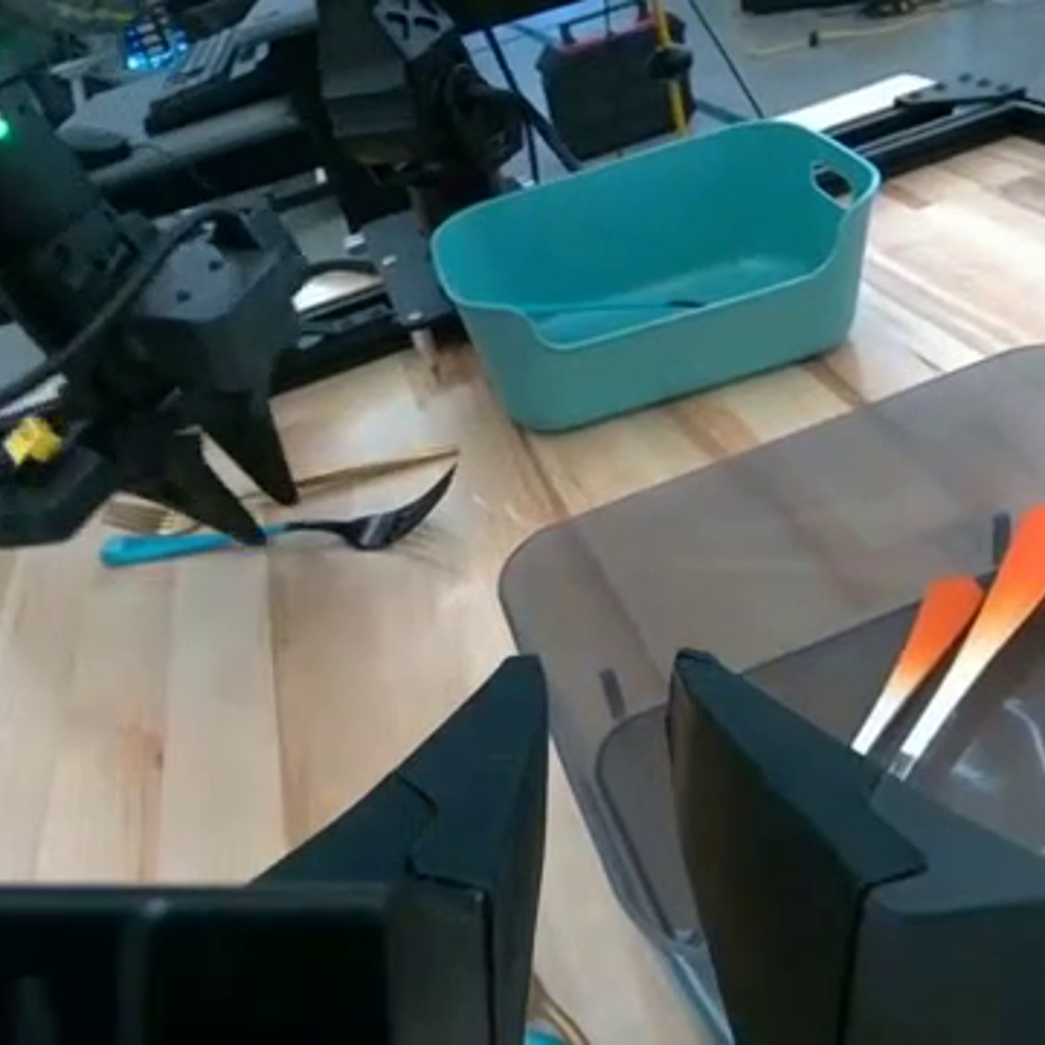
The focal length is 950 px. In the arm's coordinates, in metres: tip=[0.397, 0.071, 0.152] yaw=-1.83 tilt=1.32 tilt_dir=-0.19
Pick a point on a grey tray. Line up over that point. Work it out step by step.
Grey tray: pixel (994, 515)
Spot straight below the gripper: below the image
Gap right in the image ≈ 0.116 m
Gap up in the image ≈ 0.188 m
Image right, in the arm's axes = (cos(yaw), sin(yaw)) = (cos(-1.83), sin(-1.83)) = (-0.256, -0.967)
Image up, in the arm's axes = (-sin(yaw), cos(yaw)) = (0.967, -0.256)
Move = gap right · image right + gap up · image up = 0.116 · (-0.256, -0.967) + 0.188 · (0.967, -0.256) = (0.152, -0.160) m
Goal = tip + move = (0.397, 0.071) + (0.152, -0.160) = (0.549, -0.089) m
Length of the move = √(0.152² + (-0.160)²) = 0.221 m
Lined up before the move (within 0.02 m)? 0.221 ≥ 0.02, so no
